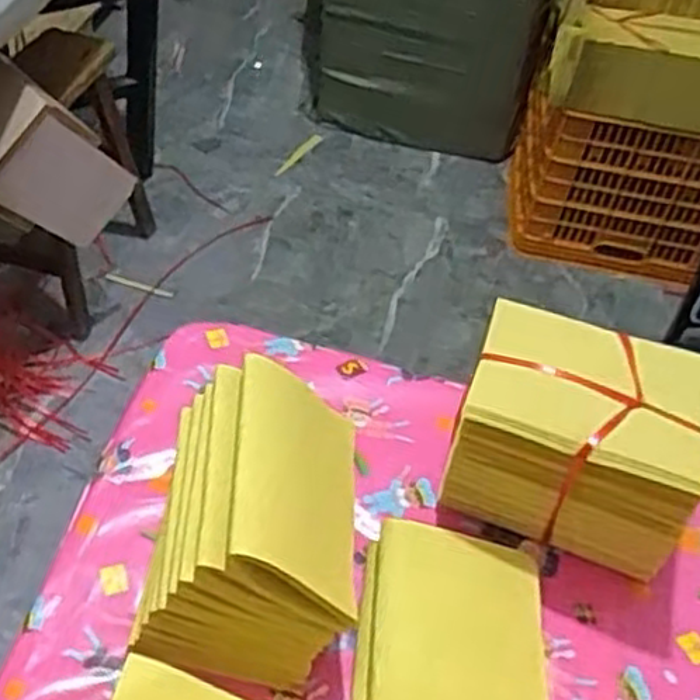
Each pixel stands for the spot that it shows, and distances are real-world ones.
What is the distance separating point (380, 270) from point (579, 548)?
1.28 metres

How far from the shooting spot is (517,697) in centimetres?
62.9

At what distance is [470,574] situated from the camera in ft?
2.21

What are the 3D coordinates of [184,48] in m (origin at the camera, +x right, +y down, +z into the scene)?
(-0.480, -0.880, 2.528)

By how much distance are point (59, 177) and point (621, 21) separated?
1.07 meters

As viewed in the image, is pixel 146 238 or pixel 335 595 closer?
pixel 335 595

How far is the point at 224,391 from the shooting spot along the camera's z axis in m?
0.65

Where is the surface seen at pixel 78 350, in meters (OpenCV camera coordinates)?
(-0.532, 0.002, 1.734)

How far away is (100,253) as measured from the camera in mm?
1904

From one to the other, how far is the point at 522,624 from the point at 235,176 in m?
1.59

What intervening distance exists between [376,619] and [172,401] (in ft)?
0.83

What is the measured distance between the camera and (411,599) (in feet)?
2.14

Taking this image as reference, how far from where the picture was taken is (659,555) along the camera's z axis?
67.9cm

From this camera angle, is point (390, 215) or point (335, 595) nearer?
point (335, 595)

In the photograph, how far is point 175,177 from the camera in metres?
2.10

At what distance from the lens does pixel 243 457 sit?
0.60 metres

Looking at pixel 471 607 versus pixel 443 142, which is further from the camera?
pixel 443 142

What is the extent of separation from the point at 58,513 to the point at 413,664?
3.397 feet

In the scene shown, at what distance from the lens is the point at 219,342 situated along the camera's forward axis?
0.82 metres

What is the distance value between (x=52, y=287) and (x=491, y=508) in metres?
1.31

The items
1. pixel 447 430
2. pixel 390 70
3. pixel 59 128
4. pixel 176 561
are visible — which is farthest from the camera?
pixel 390 70

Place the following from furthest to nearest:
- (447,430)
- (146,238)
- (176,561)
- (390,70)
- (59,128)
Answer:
(390,70)
(146,238)
(59,128)
(447,430)
(176,561)

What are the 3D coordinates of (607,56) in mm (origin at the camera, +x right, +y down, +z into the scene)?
(484, -555, 1721)
